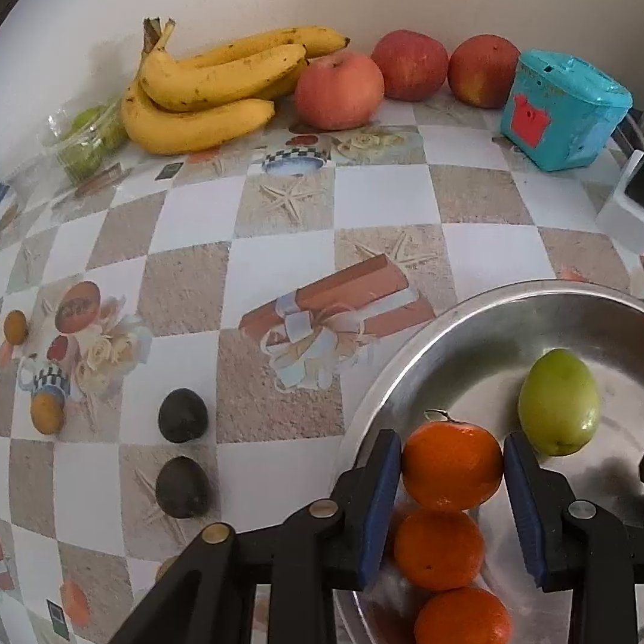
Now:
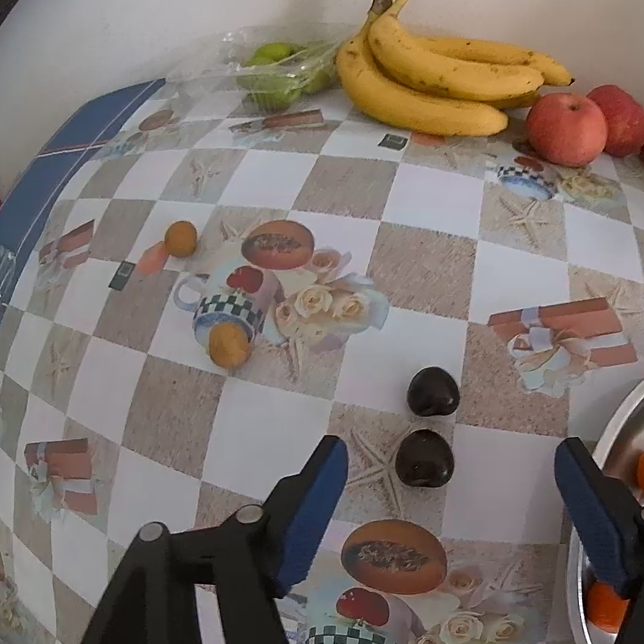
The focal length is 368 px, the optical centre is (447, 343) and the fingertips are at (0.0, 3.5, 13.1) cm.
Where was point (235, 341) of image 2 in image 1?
[45, 408]
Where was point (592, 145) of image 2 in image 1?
[360, 96]
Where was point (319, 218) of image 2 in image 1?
[103, 271]
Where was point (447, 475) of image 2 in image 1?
[202, 502]
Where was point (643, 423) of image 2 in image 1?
[453, 390]
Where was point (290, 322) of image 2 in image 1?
[85, 378]
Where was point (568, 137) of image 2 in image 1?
[330, 98]
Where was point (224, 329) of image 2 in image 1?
[36, 401]
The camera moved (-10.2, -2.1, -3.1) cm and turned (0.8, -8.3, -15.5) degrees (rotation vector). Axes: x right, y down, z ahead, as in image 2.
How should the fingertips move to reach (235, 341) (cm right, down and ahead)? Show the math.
In image 1: (45, 408)
Lens distortion: too large to triangulate
Estimated depth ≈ 17.1 cm
Right of the camera ≈ -11.2 cm
Down from the camera ≈ -0.1 cm
From the fingertips = (right, down, depth) − fingertips = (-11.2, -0.1, 17.1) − (0.0, 3.5, 13.1) = (-11.2, -3.6, 4.0) cm
Is that point where the fingertips would close? no
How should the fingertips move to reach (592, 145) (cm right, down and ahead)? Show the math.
In image 1: (360, 96)
Lens distortion: too large to triangulate
Estimated depth ≈ 25.8 cm
Right of the camera ≈ 12.1 cm
Down from the camera ≈ -16.5 cm
From the fingertips = (right, down, depth) − fingertips = (12.1, -16.5, 25.8) − (0.0, 3.5, 13.1) = (12.1, -20.0, 12.7) cm
Is that point where the fingertips would close? no
